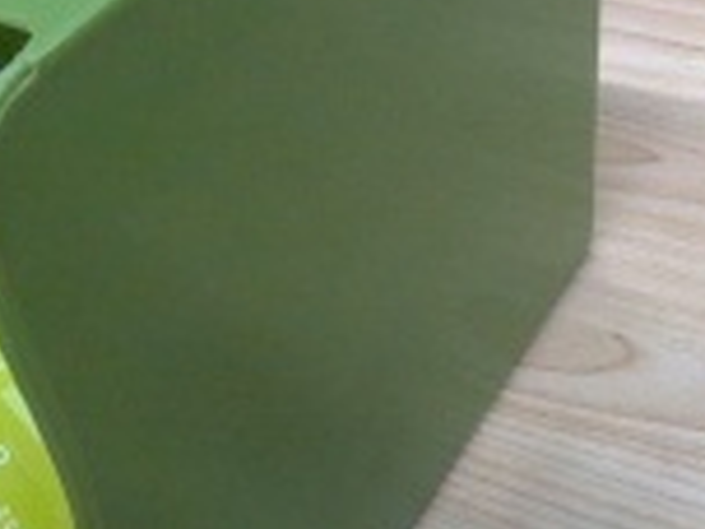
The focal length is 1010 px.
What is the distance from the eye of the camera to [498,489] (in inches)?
7.67

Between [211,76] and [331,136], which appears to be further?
[331,136]

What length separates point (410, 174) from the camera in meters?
0.151

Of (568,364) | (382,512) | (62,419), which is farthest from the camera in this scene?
(568,364)

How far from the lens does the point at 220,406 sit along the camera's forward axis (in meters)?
0.122

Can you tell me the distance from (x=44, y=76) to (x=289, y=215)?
1.76 inches

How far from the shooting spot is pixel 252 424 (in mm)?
130

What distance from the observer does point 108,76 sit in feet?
0.305

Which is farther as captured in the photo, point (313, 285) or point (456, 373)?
point (456, 373)

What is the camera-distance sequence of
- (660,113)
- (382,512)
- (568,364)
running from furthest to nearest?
(660,113) > (568,364) > (382,512)

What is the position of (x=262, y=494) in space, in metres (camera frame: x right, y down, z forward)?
(-0.013, 0.032, 0.137)

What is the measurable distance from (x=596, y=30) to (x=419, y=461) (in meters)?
0.088

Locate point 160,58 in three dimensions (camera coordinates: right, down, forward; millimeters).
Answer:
(-19, -20, 99)

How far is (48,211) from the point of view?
3.56 inches

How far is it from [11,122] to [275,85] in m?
0.039

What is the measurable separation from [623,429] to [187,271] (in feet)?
0.392

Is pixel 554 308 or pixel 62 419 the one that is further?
pixel 554 308

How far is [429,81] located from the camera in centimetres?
14.8

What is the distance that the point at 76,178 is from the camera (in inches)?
3.65

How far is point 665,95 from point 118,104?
21.1cm

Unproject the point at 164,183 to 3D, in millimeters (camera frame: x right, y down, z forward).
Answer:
(-20, -8, 104)

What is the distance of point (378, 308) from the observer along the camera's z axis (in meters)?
0.152

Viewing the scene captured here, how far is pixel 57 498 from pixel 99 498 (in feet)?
0.065
